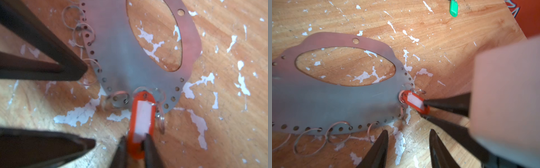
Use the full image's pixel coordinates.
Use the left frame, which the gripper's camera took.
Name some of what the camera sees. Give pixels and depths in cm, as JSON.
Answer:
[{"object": "orange-red key", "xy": [142, 115], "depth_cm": 10.0}]

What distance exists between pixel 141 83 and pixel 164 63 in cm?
3.1

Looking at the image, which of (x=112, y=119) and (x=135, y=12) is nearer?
(x=112, y=119)

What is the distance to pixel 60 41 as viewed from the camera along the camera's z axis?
0.233 ft

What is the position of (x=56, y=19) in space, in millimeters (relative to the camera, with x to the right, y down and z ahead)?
(-87, -67, 132)

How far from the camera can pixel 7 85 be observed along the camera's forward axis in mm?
117

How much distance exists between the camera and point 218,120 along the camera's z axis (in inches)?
4.38

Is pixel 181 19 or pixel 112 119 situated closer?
pixel 112 119

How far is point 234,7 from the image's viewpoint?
13.7cm

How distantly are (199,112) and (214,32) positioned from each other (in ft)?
0.280

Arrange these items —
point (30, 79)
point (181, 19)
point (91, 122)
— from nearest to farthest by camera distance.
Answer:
1. point (30, 79)
2. point (91, 122)
3. point (181, 19)

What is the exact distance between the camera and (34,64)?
0.255ft

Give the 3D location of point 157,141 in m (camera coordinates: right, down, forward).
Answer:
(0.021, 0.045, 0.108)

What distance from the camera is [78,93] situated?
0.381 ft

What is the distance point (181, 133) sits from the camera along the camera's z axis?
4.30 inches

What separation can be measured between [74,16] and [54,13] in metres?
0.023

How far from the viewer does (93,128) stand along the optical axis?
0.110 metres

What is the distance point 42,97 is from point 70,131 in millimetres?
39
